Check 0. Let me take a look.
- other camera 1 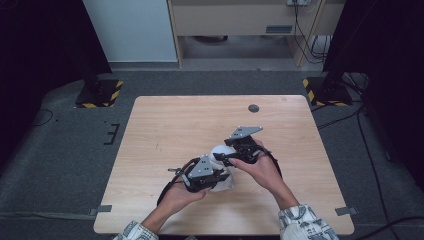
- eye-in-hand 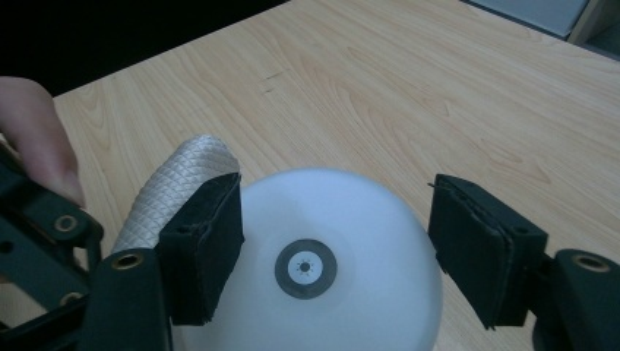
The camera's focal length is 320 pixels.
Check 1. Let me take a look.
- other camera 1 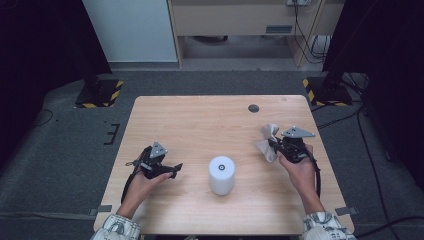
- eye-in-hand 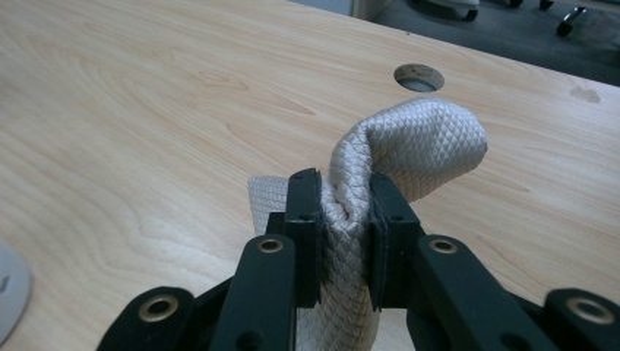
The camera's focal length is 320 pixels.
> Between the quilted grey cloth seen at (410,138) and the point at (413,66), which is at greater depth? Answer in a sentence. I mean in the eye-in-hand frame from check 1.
Comparing the quilted grey cloth seen at (410,138) with the point at (413,66), the object at greater depth is the point at (413,66).
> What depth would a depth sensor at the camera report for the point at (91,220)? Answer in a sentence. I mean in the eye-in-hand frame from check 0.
Along the camera's viewing axis, the point at (91,220) is 0.097 m out.
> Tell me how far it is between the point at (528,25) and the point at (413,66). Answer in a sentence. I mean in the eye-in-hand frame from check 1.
A string stretched from the point at (528,25) to the point at (413,66) would measure 1.740 m.
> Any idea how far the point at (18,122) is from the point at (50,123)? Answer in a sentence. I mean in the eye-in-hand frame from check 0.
distance from the point at (18,122) to the point at (50,123) is roughly 0.008 m
